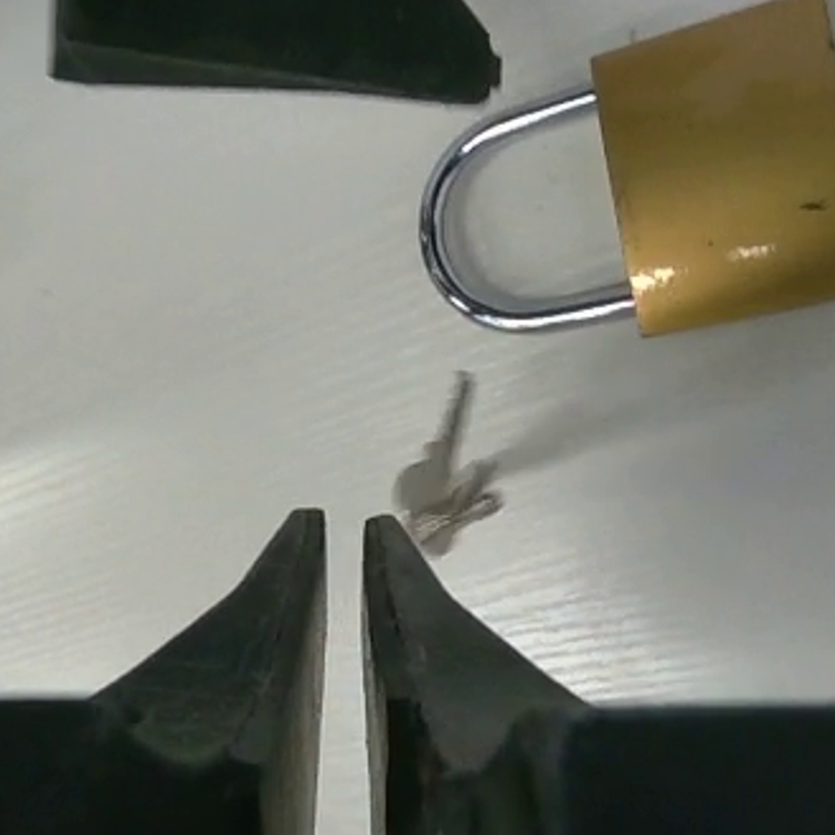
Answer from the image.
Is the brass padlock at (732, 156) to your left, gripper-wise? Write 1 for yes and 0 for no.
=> 0
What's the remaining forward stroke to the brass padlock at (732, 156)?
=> 9.6 centimeters.
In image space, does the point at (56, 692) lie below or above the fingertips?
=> Below.
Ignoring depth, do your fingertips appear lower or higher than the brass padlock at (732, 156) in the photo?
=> Lower.
